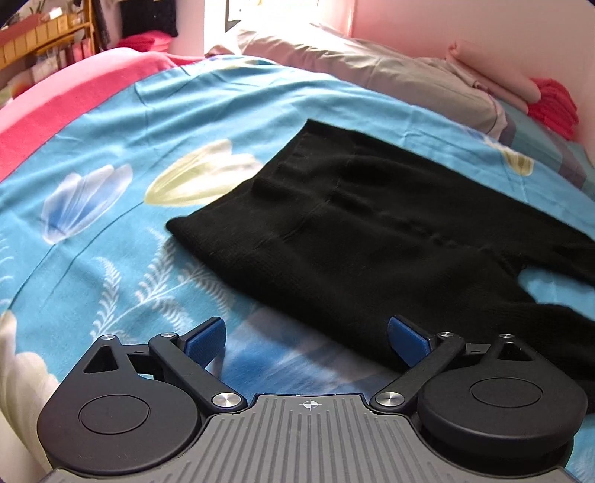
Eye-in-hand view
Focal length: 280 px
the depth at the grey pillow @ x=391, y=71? 75.6 centimetres.
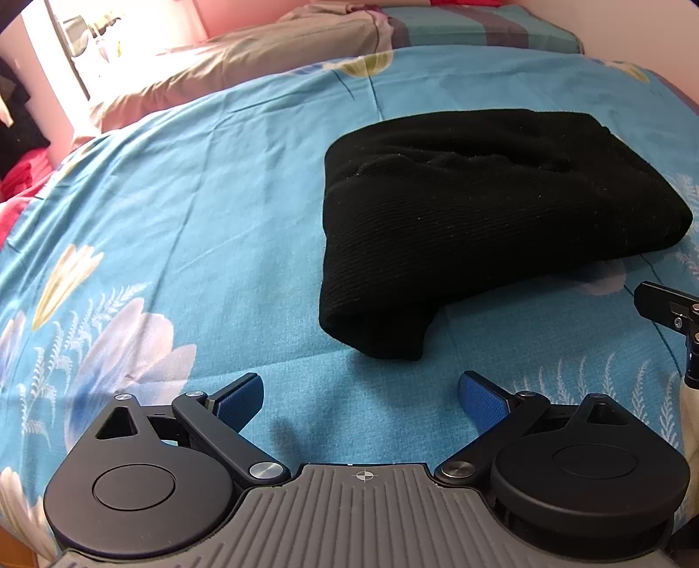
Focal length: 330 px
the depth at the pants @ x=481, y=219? 14.8 centimetres.
